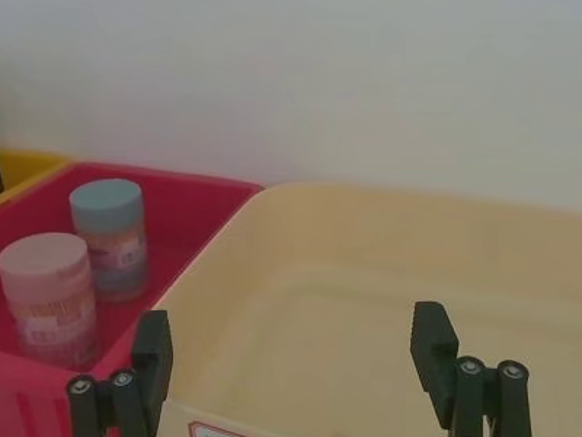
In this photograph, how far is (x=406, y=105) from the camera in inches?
15.67

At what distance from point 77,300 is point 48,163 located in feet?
0.70

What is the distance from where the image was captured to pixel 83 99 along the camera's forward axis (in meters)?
0.47

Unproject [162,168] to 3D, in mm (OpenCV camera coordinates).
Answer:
(-108, -42, 476)

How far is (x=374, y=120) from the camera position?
409mm

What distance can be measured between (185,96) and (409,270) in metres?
0.22

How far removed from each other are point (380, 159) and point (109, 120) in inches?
8.91

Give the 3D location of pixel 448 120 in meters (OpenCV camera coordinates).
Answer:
(0.107, -0.067, 0.395)

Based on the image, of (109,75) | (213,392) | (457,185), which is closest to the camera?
(213,392)

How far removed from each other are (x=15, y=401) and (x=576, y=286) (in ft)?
1.17

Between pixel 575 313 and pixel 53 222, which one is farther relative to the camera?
pixel 53 222

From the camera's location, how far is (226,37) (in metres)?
0.41

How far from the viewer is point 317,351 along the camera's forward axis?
37.8 centimetres

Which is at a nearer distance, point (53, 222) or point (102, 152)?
point (53, 222)

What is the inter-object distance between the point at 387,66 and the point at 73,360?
27.5 cm

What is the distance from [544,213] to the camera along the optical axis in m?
0.39

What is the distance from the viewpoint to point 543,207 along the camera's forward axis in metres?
0.39

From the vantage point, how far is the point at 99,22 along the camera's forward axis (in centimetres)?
43.5

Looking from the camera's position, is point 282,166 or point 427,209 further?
point 282,166

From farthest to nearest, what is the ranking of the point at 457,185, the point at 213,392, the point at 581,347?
the point at 457,185, the point at 581,347, the point at 213,392

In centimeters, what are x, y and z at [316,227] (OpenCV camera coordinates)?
(1.9, 0.7, 43.7)

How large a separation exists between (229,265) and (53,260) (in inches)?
4.46

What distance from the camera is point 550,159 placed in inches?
15.29
